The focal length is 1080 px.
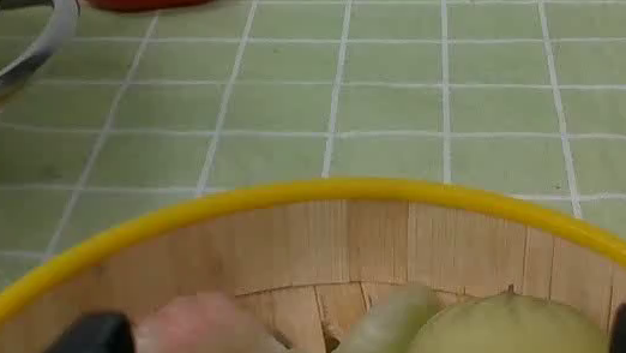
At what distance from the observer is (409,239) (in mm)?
308

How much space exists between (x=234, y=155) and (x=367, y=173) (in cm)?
5.1

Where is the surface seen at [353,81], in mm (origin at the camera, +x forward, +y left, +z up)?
(444, -17, 39)

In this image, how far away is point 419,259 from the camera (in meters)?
0.311

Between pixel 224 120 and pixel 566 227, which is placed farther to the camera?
pixel 224 120

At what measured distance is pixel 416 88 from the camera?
436 mm

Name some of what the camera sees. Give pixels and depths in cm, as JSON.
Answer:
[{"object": "steamer", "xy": [312, 252], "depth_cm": 31.2}]

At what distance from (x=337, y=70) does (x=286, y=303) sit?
0.528 feet

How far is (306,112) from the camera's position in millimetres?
426

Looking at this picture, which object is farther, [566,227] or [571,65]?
[571,65]

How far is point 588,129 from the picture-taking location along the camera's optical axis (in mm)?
408

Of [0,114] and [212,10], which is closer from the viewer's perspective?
[0,114]

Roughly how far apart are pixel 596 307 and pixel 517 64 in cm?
18.2

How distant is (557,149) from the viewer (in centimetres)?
39.9

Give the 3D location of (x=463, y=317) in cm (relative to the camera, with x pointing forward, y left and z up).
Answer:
(26.5, -3.6, -3.4)

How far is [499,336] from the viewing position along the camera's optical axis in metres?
0.254

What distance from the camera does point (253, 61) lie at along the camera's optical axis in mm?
460

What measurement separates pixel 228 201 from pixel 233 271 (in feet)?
0.066
